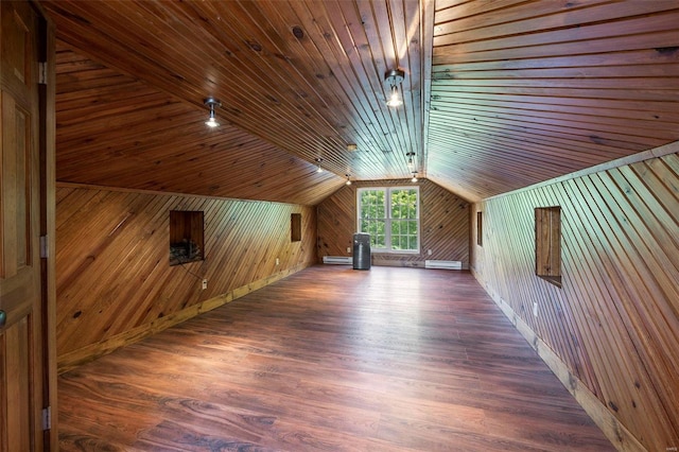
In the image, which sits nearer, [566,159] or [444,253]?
[566,159]

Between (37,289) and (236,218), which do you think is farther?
(236,218)

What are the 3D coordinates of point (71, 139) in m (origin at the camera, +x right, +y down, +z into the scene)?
(-2.01, -0.65, 2.25)

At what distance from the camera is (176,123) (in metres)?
2.58

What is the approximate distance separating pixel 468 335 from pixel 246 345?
2.62 m

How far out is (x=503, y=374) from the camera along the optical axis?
8.99 feet

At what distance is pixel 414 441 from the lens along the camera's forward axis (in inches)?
76.1

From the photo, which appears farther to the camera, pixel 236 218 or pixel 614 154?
pixel 236 218

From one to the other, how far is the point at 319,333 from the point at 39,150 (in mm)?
3103

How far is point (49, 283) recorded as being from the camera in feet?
4.57

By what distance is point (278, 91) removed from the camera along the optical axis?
214 cm

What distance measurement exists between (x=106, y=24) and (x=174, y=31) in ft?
0.96

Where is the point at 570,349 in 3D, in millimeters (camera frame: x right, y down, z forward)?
(1919, 1028, 2494)

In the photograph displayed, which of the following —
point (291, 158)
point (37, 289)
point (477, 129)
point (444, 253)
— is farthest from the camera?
point (444, 253)

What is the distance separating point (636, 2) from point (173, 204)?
4522 mm

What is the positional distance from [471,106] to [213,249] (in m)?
4.28

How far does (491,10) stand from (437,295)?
16.2 ft

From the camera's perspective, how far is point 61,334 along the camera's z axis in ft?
9.18

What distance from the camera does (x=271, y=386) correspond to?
8.39 feet

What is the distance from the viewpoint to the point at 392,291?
580 cm

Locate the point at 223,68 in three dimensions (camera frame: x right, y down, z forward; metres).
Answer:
(-0.70, -0.94, 1.80)

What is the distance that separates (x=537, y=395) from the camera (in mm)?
2416

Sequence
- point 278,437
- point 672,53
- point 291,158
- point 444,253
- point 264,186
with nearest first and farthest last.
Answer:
point 672,53 → point 278,437 → point 291,158 → point 264,186 → point 444,253
